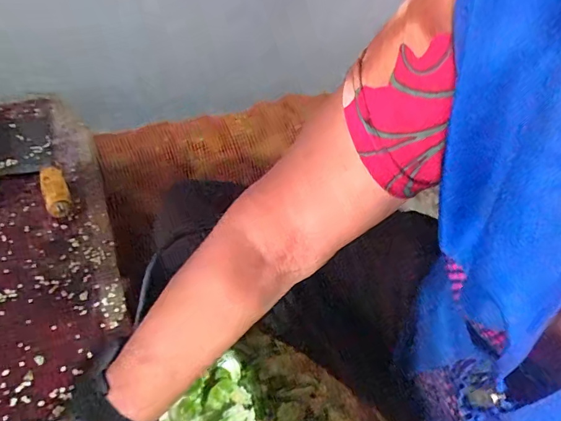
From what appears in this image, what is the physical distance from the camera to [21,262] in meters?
0.50

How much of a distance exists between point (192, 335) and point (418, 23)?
0.784ft

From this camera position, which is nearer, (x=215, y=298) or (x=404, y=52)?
(x=404, y=52)

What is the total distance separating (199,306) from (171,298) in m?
0.03

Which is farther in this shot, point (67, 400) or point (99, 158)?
point (99, 158)

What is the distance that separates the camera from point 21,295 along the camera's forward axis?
1.561ft

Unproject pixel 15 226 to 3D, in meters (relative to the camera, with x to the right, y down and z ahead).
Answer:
(-0.334, 0.021, 0.538)

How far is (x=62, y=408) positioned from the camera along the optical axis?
1.288 ft

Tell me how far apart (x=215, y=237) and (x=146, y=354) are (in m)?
0.10

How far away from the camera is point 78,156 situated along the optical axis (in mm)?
655

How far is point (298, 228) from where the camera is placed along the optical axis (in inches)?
11.43

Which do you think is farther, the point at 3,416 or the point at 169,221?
the point at 169,221

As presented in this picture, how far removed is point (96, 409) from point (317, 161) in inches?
12.29

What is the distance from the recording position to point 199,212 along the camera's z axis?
789 mm

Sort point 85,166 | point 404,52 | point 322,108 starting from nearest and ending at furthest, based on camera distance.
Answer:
1. point 404,52
2. point 322,108
3. point 85,166

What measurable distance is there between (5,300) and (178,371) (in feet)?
0.95

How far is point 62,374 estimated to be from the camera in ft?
1.37

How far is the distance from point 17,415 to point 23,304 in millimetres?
123

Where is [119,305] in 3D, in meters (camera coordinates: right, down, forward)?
(-0.179, 0.106, 0.475)

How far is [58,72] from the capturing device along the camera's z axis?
728 millimetres

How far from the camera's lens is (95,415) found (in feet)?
1.28

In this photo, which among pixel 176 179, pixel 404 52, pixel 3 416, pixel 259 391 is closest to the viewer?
pixel 404 52

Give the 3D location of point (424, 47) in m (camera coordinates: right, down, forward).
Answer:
(0.076, -0.086, 0.225)
